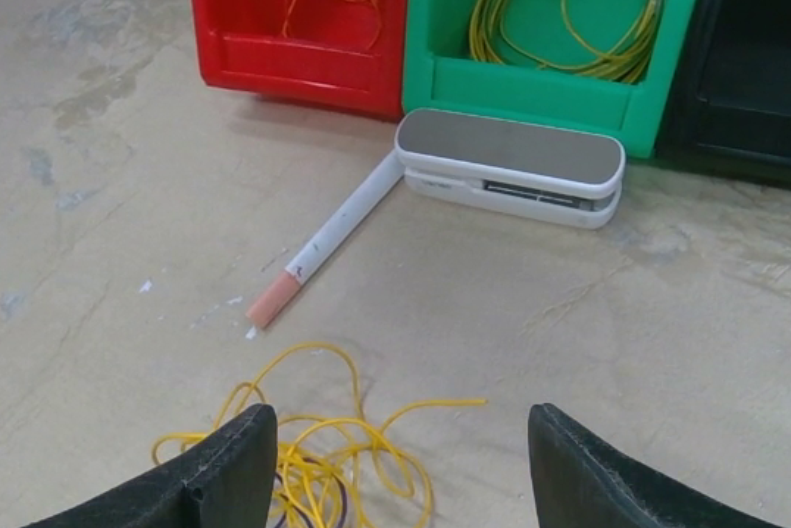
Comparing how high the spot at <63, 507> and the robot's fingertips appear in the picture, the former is lower.
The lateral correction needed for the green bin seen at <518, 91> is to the right.
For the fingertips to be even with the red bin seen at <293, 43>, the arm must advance 24.4 centimetres.
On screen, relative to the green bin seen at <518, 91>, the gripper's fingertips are lower.
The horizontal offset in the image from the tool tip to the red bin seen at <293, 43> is 5.7 centimetres left.
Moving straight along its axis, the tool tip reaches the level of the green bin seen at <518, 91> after 19.3 centimetres.
